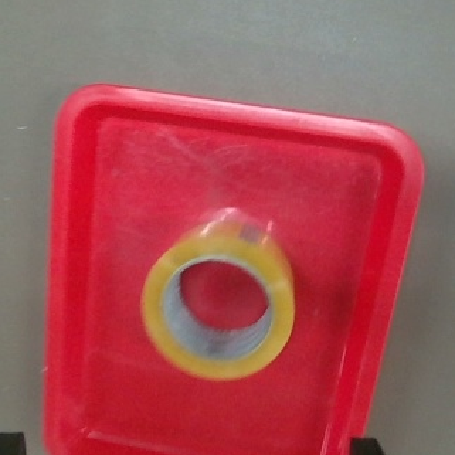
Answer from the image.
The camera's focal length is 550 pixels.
**Question:** Claim one: the plain red tray located at (148, 162) is bigger than the tape located at (207, 353). Claim two: the tape located at (207, 353) is bigger than the plain red tray located at (148, 162). Which claim is true, claim one or claim two?
**Answer:** claim one

**Question:** The tape located at (207, 353) is bigger than the plain red tray located at (148, 162) in real life: true or false?
**Answer:** false

